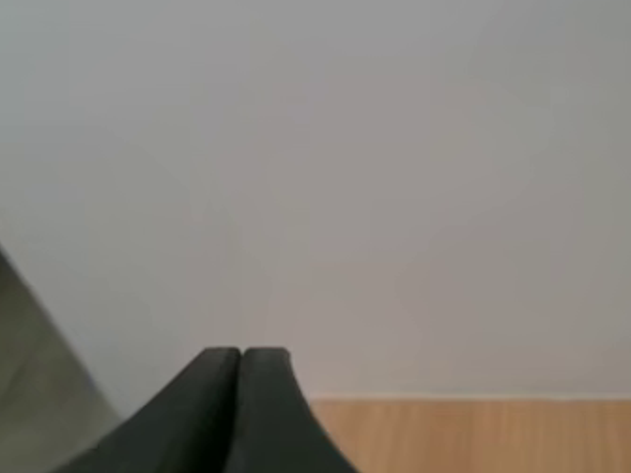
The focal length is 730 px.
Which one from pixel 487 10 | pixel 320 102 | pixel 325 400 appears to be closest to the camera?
pixel 487 10

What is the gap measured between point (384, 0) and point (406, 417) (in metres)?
0.33

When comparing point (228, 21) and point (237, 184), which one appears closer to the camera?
point (228, 21)

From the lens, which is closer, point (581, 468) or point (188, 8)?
point (188, 8)

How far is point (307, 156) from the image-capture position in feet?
1.50

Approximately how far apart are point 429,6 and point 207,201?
20.7cm

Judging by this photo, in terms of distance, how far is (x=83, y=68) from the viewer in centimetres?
45.0

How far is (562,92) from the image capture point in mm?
389

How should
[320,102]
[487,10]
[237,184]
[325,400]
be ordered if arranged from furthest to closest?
1. [325,400]
2. [237,184]
3. [320,102]
4. [487,10]

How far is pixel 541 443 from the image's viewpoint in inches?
20.62

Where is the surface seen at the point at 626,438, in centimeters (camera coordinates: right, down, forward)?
(21.4, 13.9, 50.7)

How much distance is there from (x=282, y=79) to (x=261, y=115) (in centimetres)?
3.0

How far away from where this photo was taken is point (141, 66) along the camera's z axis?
44.0cm

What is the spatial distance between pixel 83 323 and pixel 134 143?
21.3 cm

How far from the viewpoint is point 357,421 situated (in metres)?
0.59

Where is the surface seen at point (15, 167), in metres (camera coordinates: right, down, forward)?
(-0.214, -0.049, 0.521)

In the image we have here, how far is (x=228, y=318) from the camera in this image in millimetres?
578

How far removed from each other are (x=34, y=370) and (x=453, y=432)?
1.65 metres

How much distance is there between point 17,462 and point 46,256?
4.291ft

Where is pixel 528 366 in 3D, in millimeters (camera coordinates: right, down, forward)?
(155, 95, 536)

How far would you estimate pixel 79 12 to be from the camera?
424 millimetres

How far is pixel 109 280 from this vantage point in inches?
22.88
